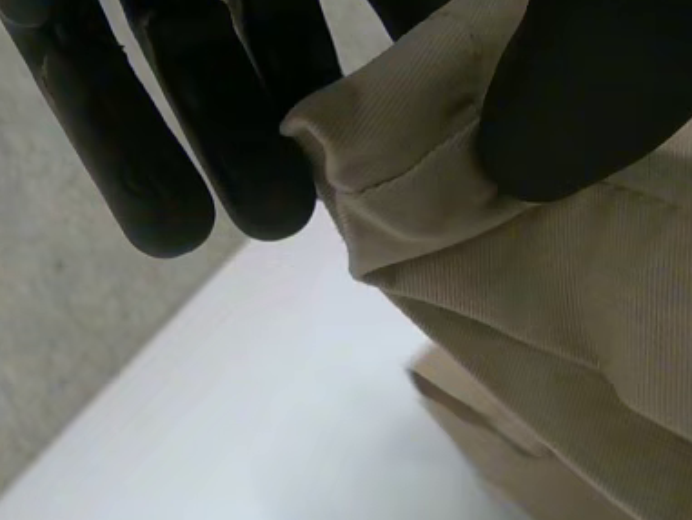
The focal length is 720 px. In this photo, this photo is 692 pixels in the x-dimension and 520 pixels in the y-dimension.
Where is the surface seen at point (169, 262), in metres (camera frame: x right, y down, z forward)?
(-0.162, 0.002, 0.657)

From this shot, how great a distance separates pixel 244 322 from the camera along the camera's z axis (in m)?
0.624

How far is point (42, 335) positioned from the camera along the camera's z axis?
62.1cm

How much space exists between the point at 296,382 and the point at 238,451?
6.2 centimetres

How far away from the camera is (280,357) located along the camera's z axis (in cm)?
54.7

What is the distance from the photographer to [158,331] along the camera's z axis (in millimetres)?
661

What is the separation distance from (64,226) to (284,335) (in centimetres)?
21.8

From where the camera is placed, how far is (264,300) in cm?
63.3

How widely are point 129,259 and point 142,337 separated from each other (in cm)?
7.3

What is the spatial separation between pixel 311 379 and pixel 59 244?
26.8 centimetres

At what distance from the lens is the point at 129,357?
0.653 m

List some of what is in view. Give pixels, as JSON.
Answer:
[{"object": "stitched leg hem", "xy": [389, 175]}]

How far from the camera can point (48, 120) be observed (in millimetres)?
599

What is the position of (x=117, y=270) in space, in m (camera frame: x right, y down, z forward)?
(-0.204, 0.009, 0.638)

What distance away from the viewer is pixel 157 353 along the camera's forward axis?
663 millimetres
